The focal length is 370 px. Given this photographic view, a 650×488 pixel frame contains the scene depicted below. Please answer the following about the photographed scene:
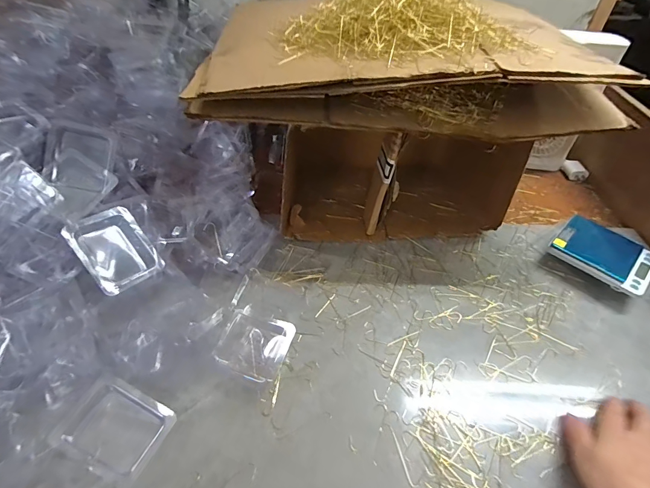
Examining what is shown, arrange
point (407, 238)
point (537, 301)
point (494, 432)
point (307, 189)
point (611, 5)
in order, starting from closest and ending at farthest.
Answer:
1. point (494, 432)
2. point (537, 301)
3. point (407, 238)
4. point (307, 189)
5. point (611, 5)

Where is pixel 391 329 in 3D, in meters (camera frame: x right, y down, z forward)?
(0.088, 0.113, 0.487)

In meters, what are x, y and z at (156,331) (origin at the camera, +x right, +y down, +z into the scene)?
(-0.213, 0.111, 0.461)

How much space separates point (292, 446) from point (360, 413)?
0.267ft

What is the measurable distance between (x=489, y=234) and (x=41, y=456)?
0.660 meters

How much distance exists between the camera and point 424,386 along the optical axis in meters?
0.433

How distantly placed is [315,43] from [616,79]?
0.352m

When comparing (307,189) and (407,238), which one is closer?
(407,238)

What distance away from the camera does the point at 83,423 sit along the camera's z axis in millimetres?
370

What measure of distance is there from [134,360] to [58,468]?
119 mm

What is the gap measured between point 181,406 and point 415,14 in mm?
535

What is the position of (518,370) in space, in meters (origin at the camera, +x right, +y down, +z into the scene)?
(0.237, 0.155, 0.454)

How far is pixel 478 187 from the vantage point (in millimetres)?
626

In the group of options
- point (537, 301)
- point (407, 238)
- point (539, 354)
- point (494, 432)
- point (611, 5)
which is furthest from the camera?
point (611, 5)

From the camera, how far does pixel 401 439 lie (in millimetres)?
391

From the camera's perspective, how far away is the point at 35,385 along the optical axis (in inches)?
16.10

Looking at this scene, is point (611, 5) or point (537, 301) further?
point (611, 5)

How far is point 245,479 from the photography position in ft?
1.182

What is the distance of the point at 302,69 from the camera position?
0.437 meters

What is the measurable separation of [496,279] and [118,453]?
0.529 meters

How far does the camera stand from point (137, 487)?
0.350 meters

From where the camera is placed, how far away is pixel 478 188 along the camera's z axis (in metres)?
0.625
